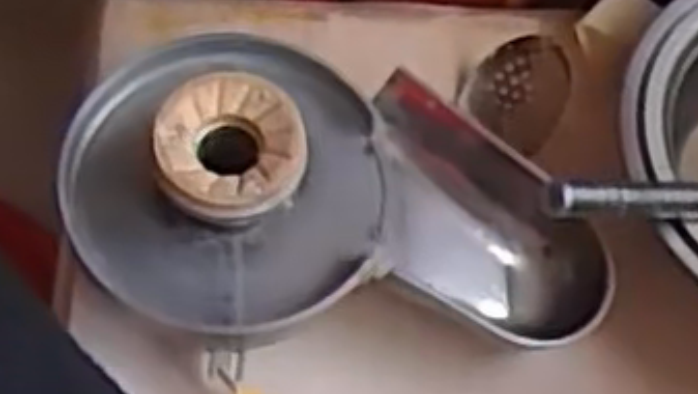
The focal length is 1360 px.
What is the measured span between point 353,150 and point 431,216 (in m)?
0.087

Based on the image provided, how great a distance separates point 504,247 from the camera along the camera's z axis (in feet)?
3.485

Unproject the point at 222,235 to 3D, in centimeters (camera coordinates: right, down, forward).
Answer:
(-9.4, 2.8, 100.6)

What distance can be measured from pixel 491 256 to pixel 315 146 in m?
0.160

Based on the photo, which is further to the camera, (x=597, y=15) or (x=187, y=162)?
(x=597, y=15)

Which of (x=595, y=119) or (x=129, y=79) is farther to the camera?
(x=595, y=119)

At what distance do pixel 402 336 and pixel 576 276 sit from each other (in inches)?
5.33

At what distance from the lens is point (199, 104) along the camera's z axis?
0.947 m

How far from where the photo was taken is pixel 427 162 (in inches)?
42.81

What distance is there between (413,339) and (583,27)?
29.1 cm

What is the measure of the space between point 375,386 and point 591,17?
34.7cm

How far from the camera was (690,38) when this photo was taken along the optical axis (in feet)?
3.515

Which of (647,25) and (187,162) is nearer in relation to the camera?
(187,162)

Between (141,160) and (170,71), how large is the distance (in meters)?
0.081

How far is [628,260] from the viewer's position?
1092mm

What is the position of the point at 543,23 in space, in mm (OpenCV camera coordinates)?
(161, -143, 1146)

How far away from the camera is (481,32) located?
1.150 m

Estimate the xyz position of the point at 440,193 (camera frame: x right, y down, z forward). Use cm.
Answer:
(7.2, -0.2, 108.6)

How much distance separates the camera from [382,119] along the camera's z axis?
1.045 meters

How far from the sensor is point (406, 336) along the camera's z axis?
103.1cm

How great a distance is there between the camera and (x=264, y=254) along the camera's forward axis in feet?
3.284
